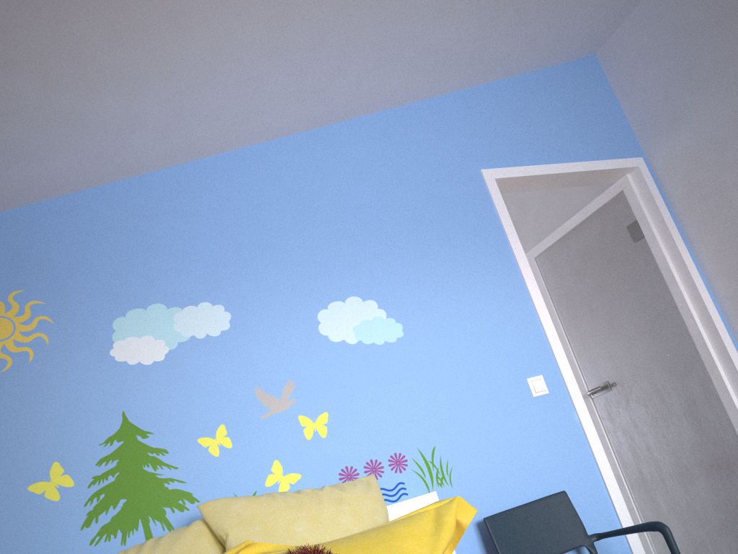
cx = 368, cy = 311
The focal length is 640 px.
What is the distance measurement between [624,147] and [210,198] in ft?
7.31

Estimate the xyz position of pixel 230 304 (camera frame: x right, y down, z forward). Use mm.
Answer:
(-506, -27, 2341)

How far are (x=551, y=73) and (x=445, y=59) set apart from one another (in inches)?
36.1

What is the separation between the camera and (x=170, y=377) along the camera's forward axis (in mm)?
2170

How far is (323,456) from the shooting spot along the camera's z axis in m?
2.24

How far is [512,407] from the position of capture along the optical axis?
2561mm

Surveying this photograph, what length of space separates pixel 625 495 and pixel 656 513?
203 millimetres

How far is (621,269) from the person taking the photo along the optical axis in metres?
3.54

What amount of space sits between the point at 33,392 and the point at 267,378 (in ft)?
2.44

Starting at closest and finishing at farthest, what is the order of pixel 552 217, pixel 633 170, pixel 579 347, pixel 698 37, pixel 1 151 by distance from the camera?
pixel 1 151 < pixel 698 37 < pixel 633 170 < pixel 579 347 < pixel 552 217

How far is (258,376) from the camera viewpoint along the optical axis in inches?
89.4

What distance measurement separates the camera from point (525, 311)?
277cm

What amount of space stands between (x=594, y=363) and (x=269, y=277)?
2237mm

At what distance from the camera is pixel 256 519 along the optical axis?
178 cm

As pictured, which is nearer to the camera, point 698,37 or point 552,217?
point 698,37

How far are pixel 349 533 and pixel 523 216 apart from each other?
3139 millimetres

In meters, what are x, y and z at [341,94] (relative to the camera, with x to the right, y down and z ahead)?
(-0.11, -0.90, 2.64)

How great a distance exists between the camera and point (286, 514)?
1.80 meters

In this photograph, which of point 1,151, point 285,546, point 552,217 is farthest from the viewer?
point 552,217

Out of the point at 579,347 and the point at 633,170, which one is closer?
the point at 633,170

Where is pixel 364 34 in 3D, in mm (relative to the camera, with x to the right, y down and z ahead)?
(-17, -1020, 2345)

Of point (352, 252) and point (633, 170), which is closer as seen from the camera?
point (352, 252)

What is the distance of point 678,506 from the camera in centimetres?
340
